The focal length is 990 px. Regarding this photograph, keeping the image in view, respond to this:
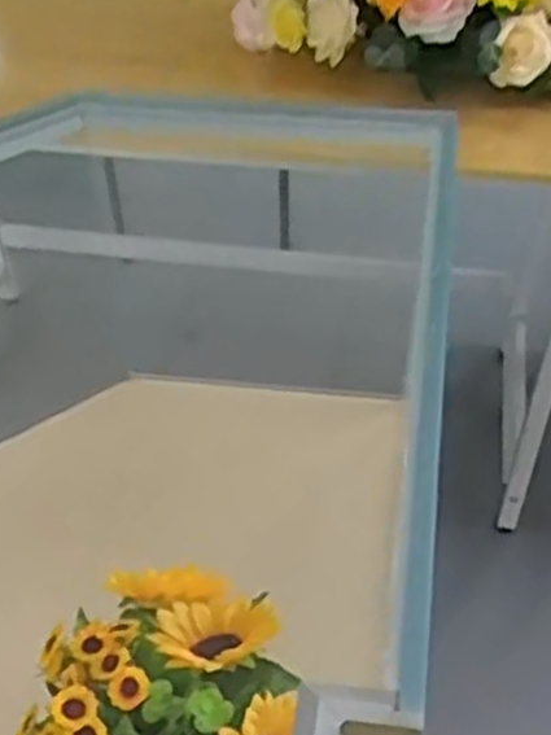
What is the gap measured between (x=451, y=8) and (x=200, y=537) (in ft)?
2.327

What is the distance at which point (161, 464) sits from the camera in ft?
3.090

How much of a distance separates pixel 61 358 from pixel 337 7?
123.7cm

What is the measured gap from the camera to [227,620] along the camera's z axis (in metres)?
0.658

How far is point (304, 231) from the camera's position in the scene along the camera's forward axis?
211.4 centimetres

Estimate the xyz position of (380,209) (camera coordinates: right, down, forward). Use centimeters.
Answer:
(20.3, -29.5, 196.2)

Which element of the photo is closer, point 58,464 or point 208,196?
point 58,464

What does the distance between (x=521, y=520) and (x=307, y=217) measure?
0.781 metres

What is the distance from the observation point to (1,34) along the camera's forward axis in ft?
5.070

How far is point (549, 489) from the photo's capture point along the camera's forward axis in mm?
1643

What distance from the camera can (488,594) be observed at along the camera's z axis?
1.723 meters

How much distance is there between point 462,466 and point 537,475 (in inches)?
4.92

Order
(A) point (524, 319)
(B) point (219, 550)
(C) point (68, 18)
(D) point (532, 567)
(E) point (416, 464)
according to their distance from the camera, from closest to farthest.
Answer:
(E) point (416, 464) < (B) point (219, 550) < (C) point (68, 18) < (D) point (532, 567) < (A) point (524, 319)

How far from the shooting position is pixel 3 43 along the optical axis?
5.117 feet

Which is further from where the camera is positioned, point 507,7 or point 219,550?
point 507,7

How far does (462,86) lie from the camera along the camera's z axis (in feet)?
4.208

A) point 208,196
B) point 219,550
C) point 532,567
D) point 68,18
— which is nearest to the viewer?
point 219,550

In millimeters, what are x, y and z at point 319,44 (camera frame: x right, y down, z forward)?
(56, -396, 1313)

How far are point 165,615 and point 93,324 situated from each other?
1696 mm

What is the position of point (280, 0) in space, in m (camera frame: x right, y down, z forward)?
(0.007, -0.448, 1.315)

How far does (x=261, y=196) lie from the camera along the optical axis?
2072 millimetres

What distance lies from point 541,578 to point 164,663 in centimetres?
124.9

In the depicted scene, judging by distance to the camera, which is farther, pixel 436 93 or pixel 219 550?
pixel 436 93
